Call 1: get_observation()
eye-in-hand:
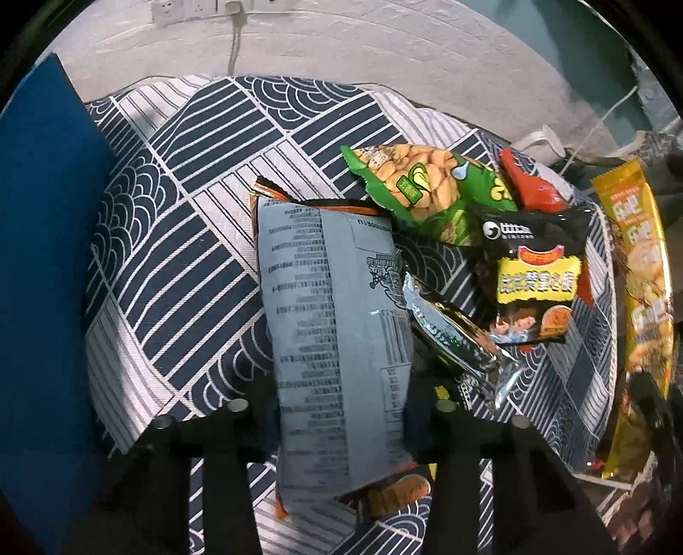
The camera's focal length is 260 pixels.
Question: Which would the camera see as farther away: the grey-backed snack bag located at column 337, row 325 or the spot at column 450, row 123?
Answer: the spot at column 450, row 123

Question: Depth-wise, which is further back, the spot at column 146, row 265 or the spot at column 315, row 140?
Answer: the spot at column 315, row 140

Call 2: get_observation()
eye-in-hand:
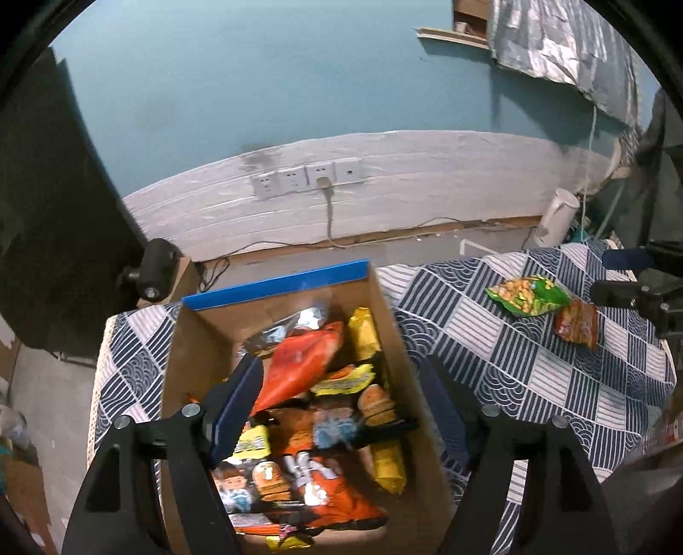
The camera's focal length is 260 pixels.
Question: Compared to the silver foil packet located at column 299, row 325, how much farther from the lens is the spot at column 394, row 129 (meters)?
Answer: approx. 0.370 m

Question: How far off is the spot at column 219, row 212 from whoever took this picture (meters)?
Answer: approx. 0.800 m

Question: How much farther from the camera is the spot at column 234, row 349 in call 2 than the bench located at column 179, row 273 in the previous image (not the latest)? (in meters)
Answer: 0.230 m

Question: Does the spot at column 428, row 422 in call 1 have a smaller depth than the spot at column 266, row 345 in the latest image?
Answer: yes

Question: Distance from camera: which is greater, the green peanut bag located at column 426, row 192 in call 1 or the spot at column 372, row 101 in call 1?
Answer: the spot at column 372, row 101 in call 1

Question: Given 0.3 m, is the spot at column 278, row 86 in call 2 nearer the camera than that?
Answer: no

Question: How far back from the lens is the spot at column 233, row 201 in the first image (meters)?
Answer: approx. 0.131 m

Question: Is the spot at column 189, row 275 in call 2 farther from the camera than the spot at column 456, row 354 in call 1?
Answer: yes

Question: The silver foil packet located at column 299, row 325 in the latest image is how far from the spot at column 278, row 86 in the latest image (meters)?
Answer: approx. 0.617 m

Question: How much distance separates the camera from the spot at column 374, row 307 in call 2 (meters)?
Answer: approx. 0.295 m

